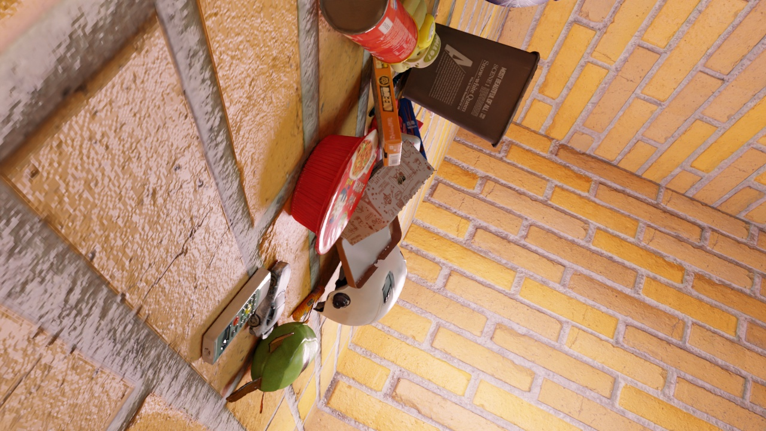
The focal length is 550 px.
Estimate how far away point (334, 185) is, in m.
0.751
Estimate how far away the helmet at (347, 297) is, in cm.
126.4
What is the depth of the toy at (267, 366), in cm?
96.2
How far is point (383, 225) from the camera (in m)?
0.958
